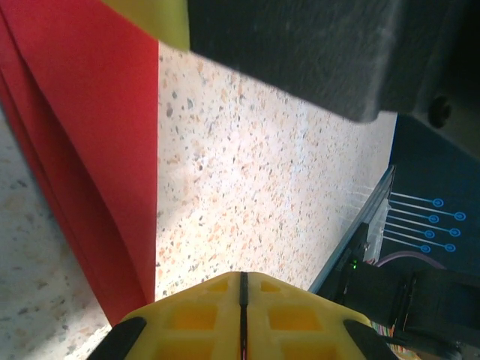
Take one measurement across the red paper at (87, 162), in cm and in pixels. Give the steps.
Physical span: about 3.5 cm
Edge pixels: (28, 162), (156, 162)
Apparent span = 156 - 28 = 128 px
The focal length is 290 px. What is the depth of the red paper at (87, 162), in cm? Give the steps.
Depth = focal length * physical span / apparent span = 290 * 3.5 / 128 = 7.9 cm
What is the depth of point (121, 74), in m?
0.080
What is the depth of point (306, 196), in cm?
22.1
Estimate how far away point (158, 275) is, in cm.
11.1
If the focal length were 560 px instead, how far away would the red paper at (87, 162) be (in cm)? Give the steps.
Depth = focal length * physical span / apparent span = 560 * 3.5 / 128 = 15.3 cm
